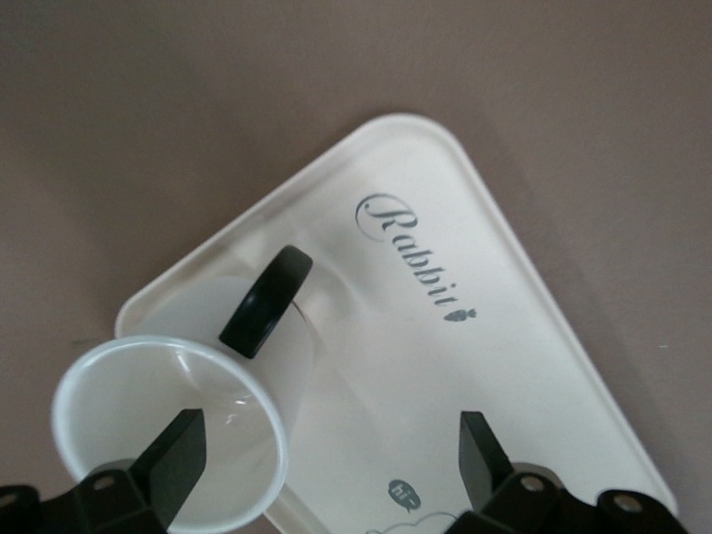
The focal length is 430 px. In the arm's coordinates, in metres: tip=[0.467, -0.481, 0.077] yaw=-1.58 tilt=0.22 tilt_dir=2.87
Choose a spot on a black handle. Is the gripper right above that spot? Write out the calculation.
Black handle: pixel (263, 306)
Spot straight below the gripper: (349, 336)
Offset right in the image ≈ -0.026 m
Offset up in the image ≈ 0.048 m
Image right, in the arm's axes = (cos(yaw), sin(yaw)) = (cos(-1.58), sin(-1.58)) = (-0.009, -1.000)
Image up, in the arm's axes = (-sin(yaw), cos(yaw)) = (1.000, -0.009)
Move = offset right * image right + offset up * image up = -0.026 * (-0.009, -1.000) + 0.048 * (1.000, -0.009) = (0.048, 0.026) m
Target = tip + move = (0.467, -0.481) + (0.048, 0.026) = (0.515, -0.455) m
Length of the move = sqrt(0.048^2 + 0.026^2) = 0.055 m
Lined up (within 0.02 m)? 0.055 >= 0.02, so no
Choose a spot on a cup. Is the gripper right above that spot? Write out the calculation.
Cup: pixel (127, 388)
Spot straight below the gripper: (349, 336)
Offset right in the image ≈ -0.099 m
Offset up in the image ≈ -0.001 m
Image right, in the arm's axes = (cos(yaw), sin(yaw)) = (cos(-1.58), sin(-1.58)) = (-0.009, -1.000)
Image up, in the arm's axes = (-sin(yaw), cos(yaw)) = (1.000, -0.009)
Move = offset right * image right + offset up * image up = -0.099 * (-0.009, -1.000) + (-0.001) * (1.000, -0.009) = (0.000, 0.099) m
Target = tip + move = (0.467, -0.481) + (0.000, 0.099) = (0.467, -0.382) m
Length of the move = sqrt(0.000^2 + 0.099^2) = 0.099 m
Lined up (within 0.02 m)? 0.099 >= 0.02, so no
